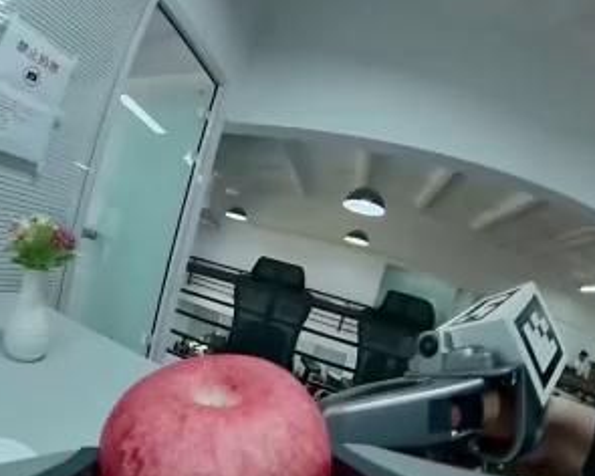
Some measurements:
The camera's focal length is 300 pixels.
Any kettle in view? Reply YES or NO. NO.
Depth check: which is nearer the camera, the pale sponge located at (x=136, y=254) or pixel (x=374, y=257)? Pale sponge not found.
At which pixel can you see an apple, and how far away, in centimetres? (x=216, y=464), 5 cm
